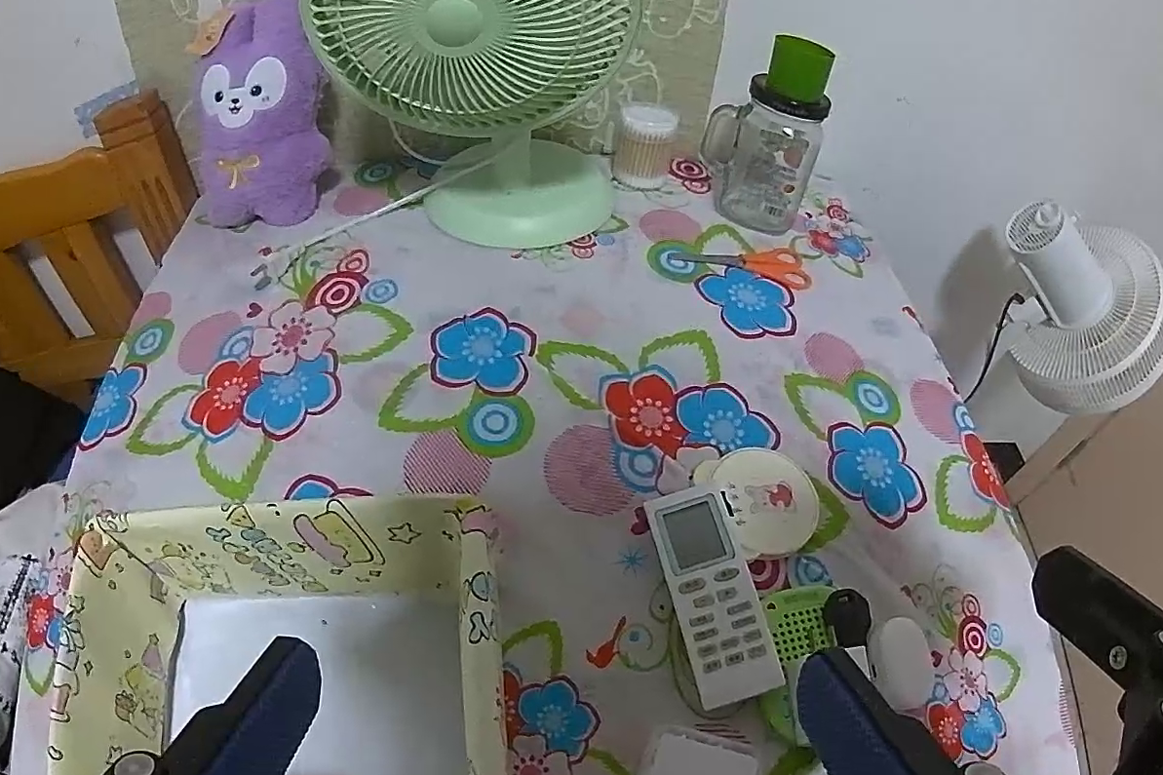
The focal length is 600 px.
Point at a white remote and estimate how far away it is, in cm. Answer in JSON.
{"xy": [719, 609], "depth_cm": 29.4}
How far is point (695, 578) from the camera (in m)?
0.30
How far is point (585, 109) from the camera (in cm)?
52.6
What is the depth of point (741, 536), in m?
0.33
